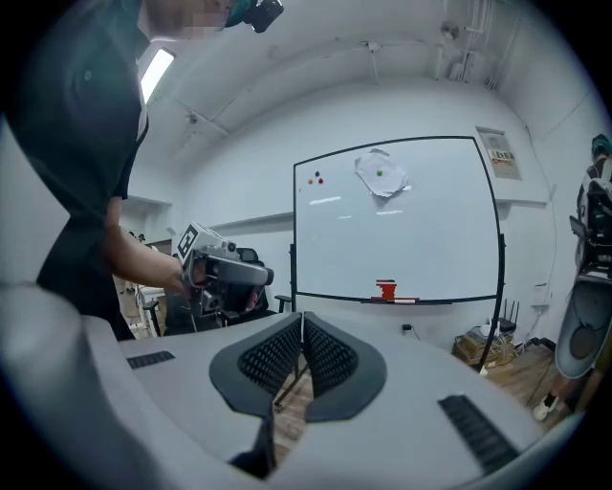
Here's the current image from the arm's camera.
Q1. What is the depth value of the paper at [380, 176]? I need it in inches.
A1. 27.4

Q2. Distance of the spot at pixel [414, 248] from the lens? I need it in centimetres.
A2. 61.6

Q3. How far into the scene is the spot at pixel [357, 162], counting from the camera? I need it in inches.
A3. 29.5

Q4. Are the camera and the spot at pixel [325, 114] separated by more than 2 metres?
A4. no

